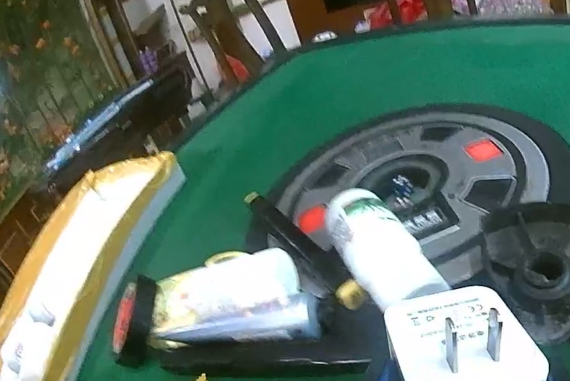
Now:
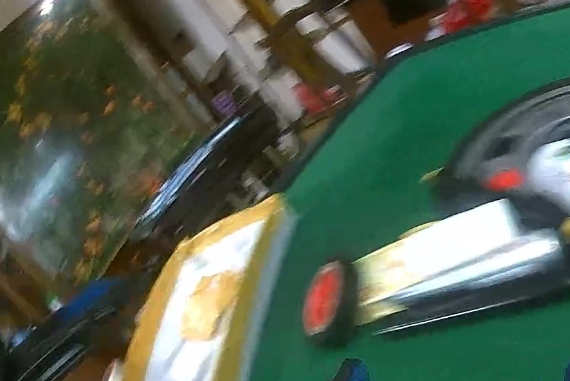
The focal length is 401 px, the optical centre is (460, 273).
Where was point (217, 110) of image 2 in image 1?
[139, 65]
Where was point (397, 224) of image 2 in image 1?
[214, 244]
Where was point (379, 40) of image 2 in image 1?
[307, 24]
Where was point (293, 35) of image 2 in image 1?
[218, 5]
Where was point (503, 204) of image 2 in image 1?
[285, 253]
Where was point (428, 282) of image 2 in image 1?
[202, 324]
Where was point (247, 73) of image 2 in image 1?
[177, 32]
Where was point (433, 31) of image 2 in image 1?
[361, 24]
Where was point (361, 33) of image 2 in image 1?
[290, 14]
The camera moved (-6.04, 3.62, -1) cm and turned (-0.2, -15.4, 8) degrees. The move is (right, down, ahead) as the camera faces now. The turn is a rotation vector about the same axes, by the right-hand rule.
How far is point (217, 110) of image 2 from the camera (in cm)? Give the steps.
Same point in image 1: (139, 65)
Lens distortion: too large to triangulate
Depth ≈ 255.9 cm
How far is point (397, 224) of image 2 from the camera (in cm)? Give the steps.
Same point in image 1: (214, 244)
Lens distortion: too large to triangulate
Depth ≈ 30.4 cm
